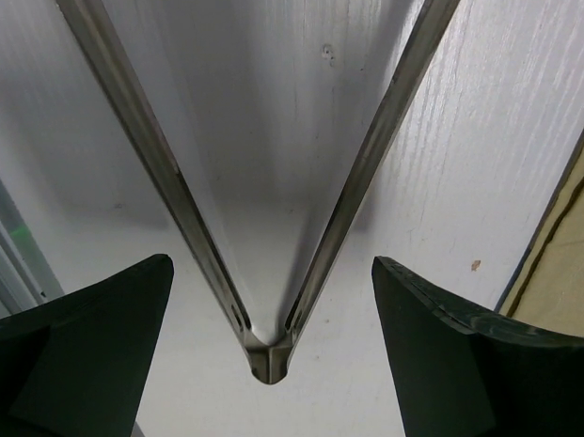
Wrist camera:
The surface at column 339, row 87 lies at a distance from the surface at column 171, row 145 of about 7 cm.
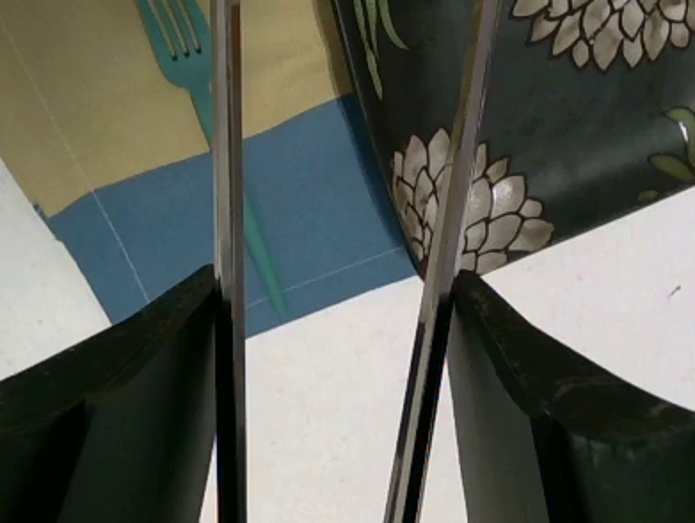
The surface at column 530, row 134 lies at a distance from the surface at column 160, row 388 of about 25 cm.
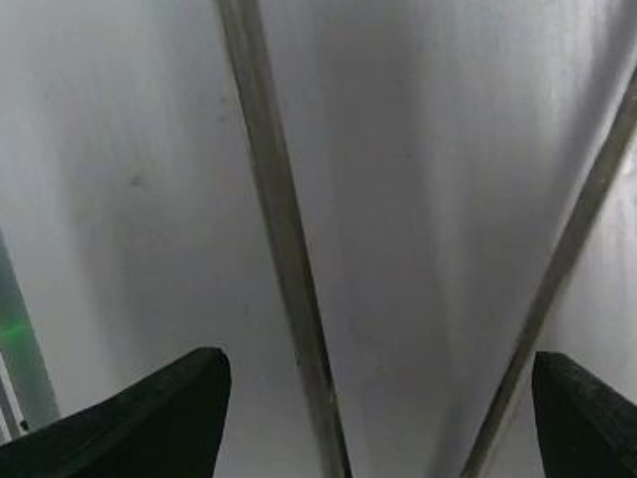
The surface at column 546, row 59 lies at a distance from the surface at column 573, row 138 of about 2 cm.
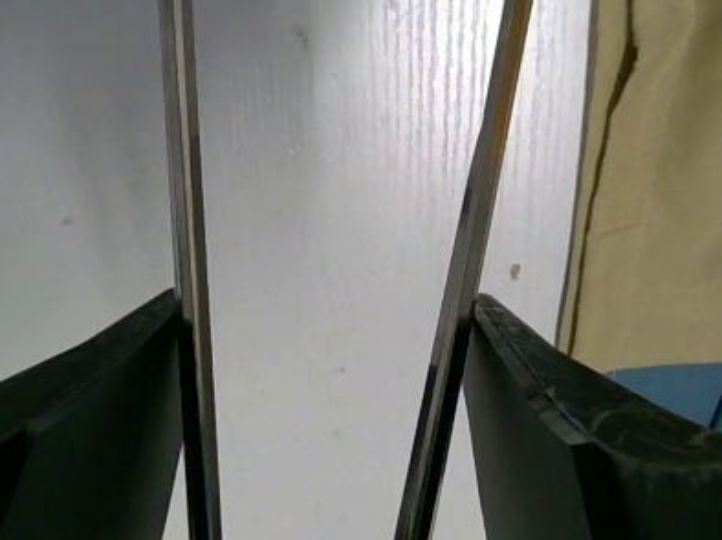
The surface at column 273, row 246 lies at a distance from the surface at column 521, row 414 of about 18 cm.
